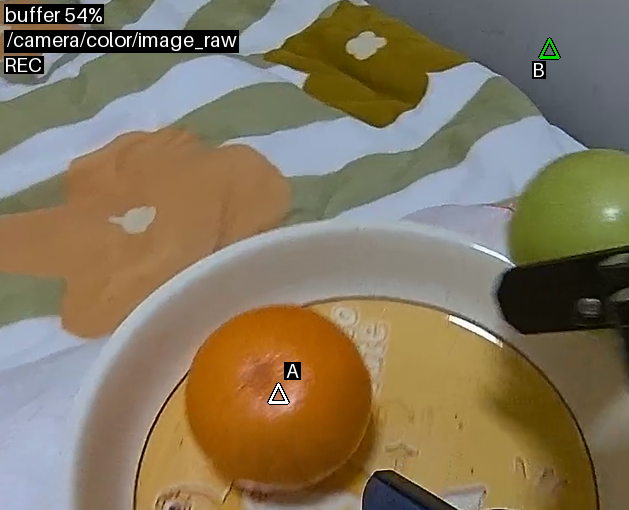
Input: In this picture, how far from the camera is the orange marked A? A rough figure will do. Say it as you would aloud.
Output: seven inches
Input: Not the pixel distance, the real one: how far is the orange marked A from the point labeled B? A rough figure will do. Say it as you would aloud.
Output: thirty-three inches
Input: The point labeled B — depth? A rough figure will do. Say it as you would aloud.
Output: thirty-four inches
